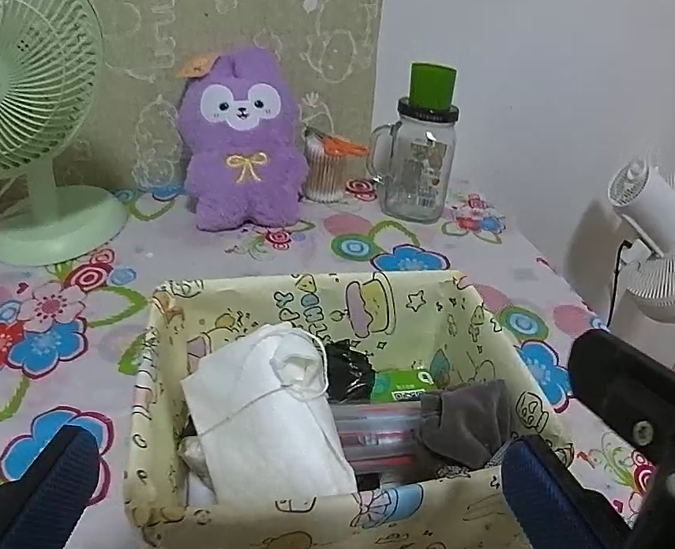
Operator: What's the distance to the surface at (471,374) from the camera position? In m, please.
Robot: 0.277 meters
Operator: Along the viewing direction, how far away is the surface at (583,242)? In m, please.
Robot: 0.868 meters
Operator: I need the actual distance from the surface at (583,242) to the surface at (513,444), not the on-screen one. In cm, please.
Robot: 88.9 centimeters
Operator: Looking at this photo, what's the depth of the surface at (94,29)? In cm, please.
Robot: 33.6 centimeters
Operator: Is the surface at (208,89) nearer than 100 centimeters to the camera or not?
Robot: yes
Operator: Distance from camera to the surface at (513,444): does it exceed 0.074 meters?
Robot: yes
